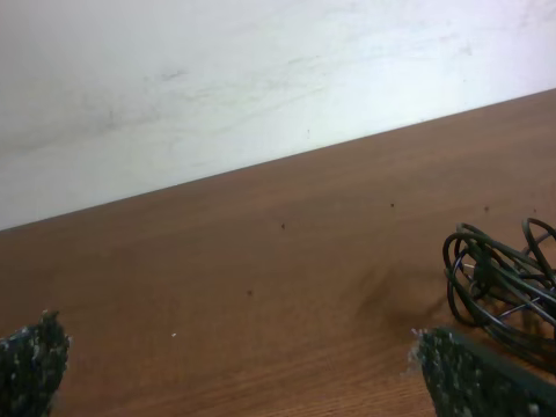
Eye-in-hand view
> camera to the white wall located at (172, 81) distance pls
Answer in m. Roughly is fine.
about 0.55 m
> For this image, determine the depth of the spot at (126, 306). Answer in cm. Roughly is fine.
about 38 cm
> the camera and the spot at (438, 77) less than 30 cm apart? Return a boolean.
false
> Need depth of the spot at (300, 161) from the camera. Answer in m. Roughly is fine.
about 0.61 m
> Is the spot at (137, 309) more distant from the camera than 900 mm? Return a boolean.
false
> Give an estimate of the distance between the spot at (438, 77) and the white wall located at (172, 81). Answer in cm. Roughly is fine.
about 42 cm
